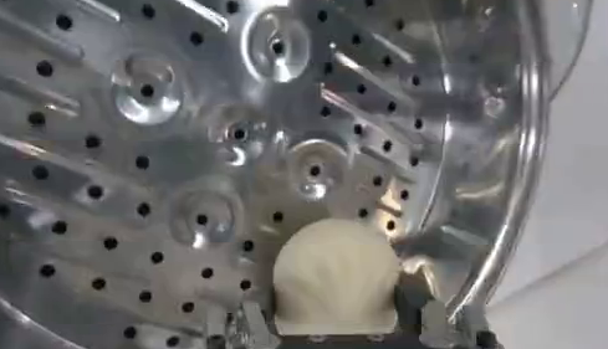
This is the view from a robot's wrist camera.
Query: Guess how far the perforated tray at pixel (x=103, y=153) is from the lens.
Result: 8.0 in
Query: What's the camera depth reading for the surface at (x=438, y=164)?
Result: 10.6 in
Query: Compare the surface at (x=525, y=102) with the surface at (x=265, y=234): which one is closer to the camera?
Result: the surface at (x=525, y=102)
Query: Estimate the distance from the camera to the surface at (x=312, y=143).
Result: 9.5 in
